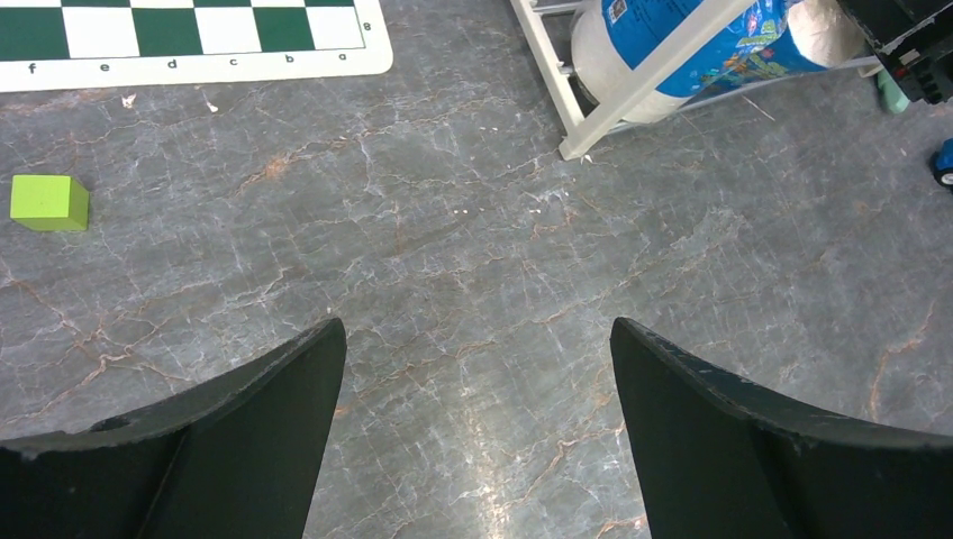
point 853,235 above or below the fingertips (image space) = Above
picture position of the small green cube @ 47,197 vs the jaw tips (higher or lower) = Higher
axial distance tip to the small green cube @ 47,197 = 11.7 cm
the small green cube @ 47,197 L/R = Left
